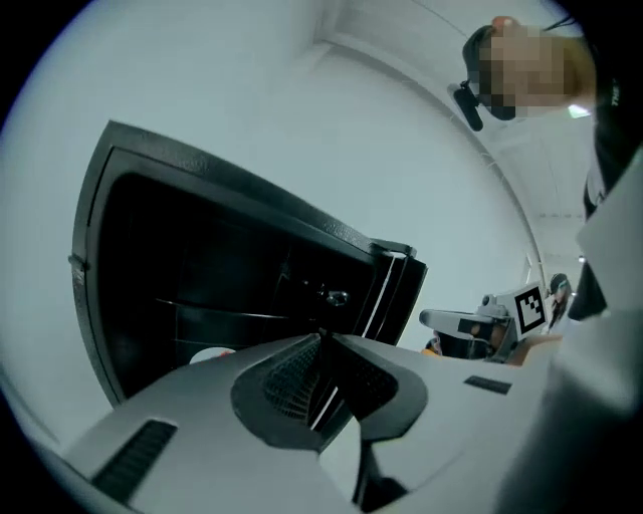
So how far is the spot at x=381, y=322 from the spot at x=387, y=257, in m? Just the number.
0.11

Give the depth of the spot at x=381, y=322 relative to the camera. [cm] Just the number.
23

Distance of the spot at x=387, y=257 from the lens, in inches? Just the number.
9

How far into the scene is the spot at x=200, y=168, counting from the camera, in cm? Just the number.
8

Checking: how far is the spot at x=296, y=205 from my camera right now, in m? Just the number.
0.14

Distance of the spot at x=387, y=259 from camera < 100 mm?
nope

